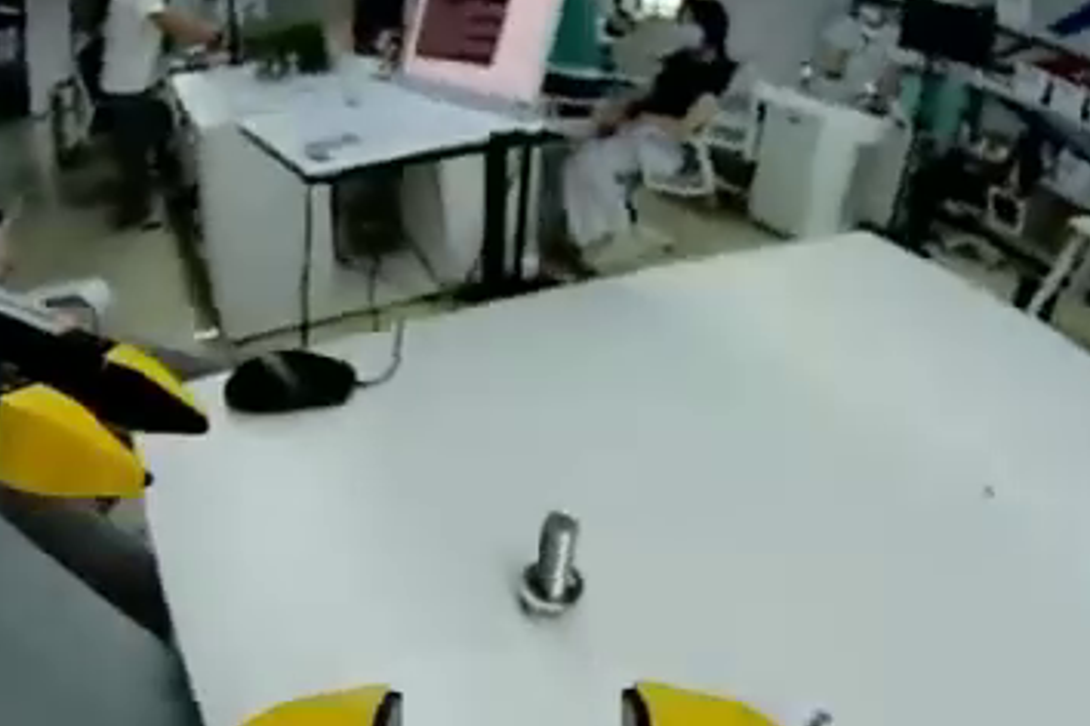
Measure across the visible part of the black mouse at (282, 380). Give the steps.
Actual span ≈ 10.7 cm
Edges: (227, 388), (352, 372)
Apparent span = √((352 - 227)² + (388 - 372)²) = 126 px
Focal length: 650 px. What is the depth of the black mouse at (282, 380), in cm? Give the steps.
Distance from the camera = focal length · actual span / apparent span = 650 · 10.7 / 126 = 55.2 cm
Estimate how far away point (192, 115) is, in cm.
202.8
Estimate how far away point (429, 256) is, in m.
2.393
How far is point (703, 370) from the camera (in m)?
0.597
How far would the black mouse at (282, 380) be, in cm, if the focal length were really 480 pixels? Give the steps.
Distance from the camera = focal length · actual span / apparent span = 480 · 10.7 / 126 = 40.8 cm
